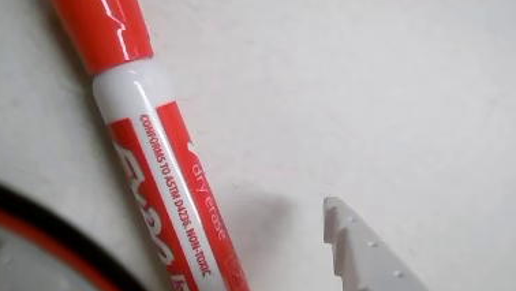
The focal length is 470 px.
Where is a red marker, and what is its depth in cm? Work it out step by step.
Location: (163, 183)
Edges: (133, 189), (199, 161)
Apparent size = sqrt((199 - 133)**2 + (189 - 161)**2) = 72 px
Actual size ~ 2.0 cm
Distance from the camera = focal length * actual size / apparent size = 470 * 2.0 / 72 = 13.1 cm
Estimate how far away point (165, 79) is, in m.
0.14
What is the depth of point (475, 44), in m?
0.19
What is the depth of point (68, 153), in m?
0.14
